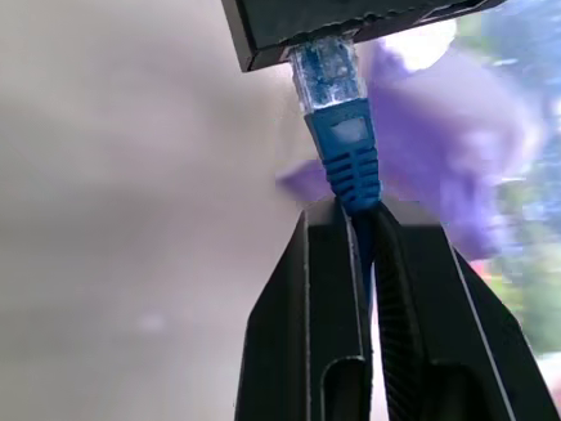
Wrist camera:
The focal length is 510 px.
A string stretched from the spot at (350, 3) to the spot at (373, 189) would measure 3.1 centimeters.
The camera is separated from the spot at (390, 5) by 7.5 centimeters.
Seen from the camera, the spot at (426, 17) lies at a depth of 8.2 centimeters.
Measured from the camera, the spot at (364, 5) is 7.3 centimeters away.
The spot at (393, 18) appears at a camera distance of 7.8 centimeters.
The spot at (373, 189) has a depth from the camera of 8.8 centimeters.
